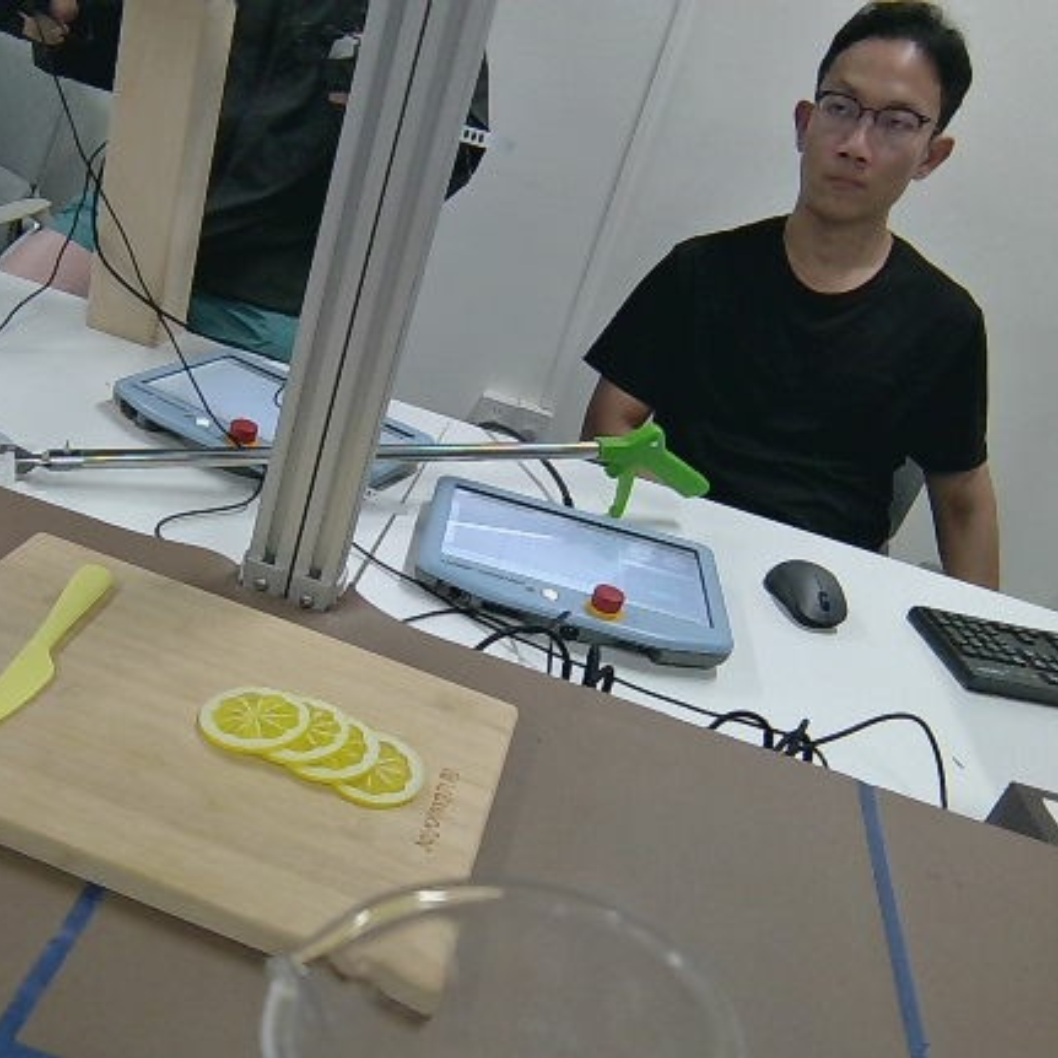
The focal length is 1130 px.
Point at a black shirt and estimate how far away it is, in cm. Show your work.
Location: (791, 391)
Opposite edges: (696, 238), (899, 461)
Span in the image = sqrt((899 - 696)**2 + (461 - 238)**2) = 302 px
Real span ~ 43.6 cm
Distance = focal length * real span / span in the image = 1130 * 43.6 / 302 = 163.1 cm
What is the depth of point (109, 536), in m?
0.78
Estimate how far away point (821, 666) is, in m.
1.10
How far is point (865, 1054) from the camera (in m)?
0.55
